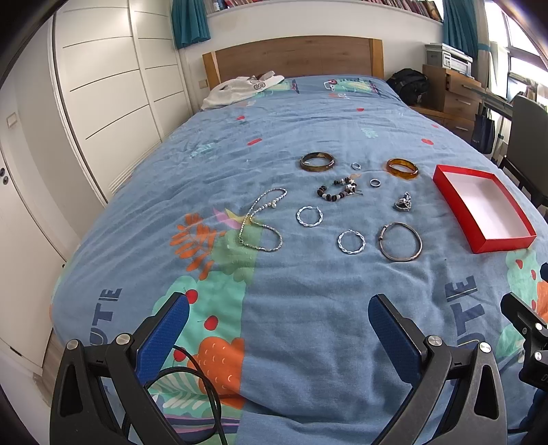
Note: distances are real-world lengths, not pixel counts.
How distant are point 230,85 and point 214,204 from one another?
1.366 meters

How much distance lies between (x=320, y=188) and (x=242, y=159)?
0.771 feet

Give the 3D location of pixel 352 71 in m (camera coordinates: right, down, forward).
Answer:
(0.631, -1.374, 1.319)

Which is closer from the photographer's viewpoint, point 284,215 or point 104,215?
point 284,215

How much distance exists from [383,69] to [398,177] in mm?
1709

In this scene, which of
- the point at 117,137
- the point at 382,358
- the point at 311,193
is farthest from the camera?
the point at 117,137

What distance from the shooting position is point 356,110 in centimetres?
75.3

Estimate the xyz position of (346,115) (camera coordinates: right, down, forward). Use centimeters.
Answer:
(26.4, -45.6, 69.7)

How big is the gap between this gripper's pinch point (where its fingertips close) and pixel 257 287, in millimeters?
132

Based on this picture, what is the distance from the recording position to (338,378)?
0.171m

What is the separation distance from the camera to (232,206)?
370mm

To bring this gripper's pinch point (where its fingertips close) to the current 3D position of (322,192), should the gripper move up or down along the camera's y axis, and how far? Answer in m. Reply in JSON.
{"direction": "up", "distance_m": 0.105}

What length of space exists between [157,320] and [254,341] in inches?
6.29

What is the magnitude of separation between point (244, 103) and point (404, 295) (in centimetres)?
128.2

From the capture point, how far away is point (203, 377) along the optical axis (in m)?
0.183

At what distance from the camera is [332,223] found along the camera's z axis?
0.312 m

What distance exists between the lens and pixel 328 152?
46.4 cm

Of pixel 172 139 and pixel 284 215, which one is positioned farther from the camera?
pixel 172 139

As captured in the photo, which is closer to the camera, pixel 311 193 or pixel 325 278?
pixel 325 278

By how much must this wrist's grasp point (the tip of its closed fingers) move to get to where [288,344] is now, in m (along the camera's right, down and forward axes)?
(0.012, 0.084, 0.073)

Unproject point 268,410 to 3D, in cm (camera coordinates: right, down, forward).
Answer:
(-1.0, 18.5, 16.1)

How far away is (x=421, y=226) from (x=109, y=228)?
0.666 meters

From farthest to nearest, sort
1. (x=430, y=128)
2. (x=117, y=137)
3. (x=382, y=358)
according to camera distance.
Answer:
(x=117, y=137)
(x=430, y=128)
(x=382, y=358)

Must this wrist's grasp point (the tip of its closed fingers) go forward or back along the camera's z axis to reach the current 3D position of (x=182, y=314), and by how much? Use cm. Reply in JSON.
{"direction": "back", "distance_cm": 3.2}

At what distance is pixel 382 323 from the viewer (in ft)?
0.295

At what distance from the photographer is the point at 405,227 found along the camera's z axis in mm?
283

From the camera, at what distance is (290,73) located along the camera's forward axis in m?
1.402
